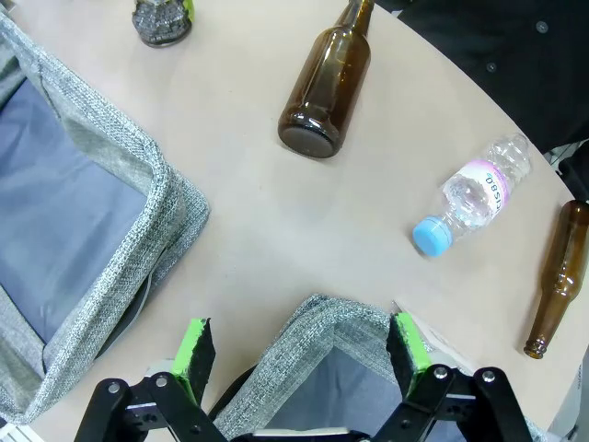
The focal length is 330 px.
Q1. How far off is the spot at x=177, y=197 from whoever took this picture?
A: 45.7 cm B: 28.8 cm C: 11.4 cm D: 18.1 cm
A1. D

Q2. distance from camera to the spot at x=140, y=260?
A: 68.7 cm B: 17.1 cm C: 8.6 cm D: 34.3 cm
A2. B

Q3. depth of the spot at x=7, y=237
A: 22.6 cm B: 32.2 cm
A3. A

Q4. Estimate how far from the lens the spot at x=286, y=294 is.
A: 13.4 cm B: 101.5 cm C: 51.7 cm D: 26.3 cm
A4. D

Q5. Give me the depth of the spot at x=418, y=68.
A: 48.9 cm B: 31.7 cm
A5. B

